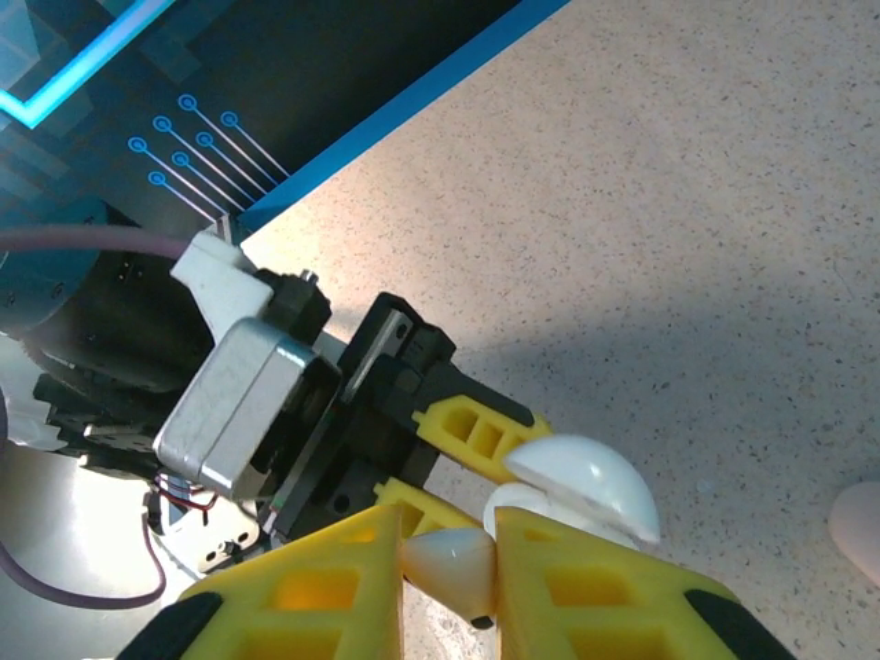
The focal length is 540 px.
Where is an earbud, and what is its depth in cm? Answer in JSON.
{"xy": [453, 567], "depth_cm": 8.4}
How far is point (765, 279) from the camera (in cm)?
33.5
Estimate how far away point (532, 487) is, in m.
0.161
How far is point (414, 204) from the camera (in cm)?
51.4
